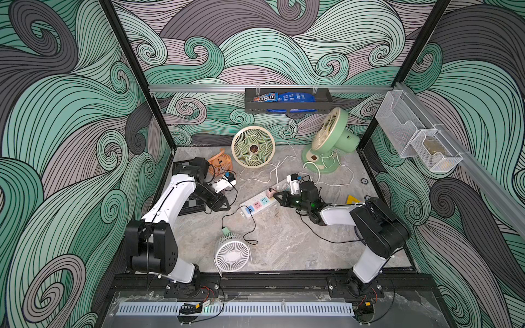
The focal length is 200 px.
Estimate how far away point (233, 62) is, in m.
0.899
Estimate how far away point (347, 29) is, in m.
0.800
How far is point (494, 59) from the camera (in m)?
0.569
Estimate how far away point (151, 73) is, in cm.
93.3
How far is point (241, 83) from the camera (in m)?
0.976
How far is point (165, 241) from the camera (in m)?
0.424
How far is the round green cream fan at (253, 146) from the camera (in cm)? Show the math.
Physical span ≈ 22.9 cm
Endpoints: (238, 131), (268, 161)
Span in the image = √((268 - 238)² + (161 - 131)²) = 42 px
Depth = focal length × physical span / span in the image = 200 × 22.9 / 42 = 109.0 cm
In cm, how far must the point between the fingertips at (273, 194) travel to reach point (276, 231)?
16.2
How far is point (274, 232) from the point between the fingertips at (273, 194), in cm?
16.5
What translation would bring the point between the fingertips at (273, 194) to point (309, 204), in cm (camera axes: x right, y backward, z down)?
11.7, 18.1, 0.6
